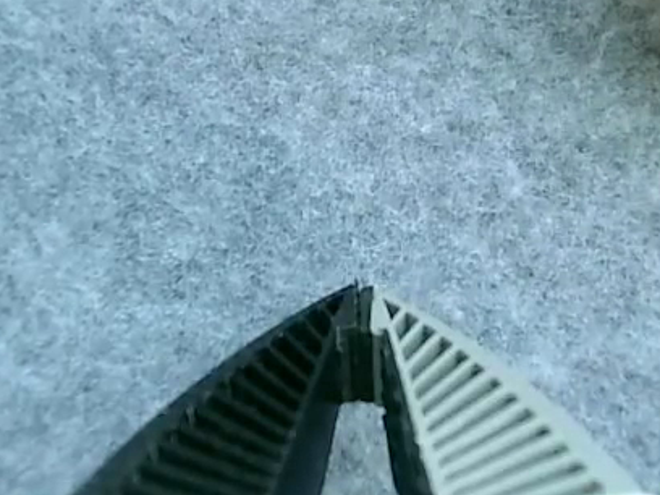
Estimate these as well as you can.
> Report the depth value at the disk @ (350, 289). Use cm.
I can't tell, because I don't see any disk.
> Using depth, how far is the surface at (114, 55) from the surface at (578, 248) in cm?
9.4 cm
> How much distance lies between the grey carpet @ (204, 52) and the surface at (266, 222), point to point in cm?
3.4 cm
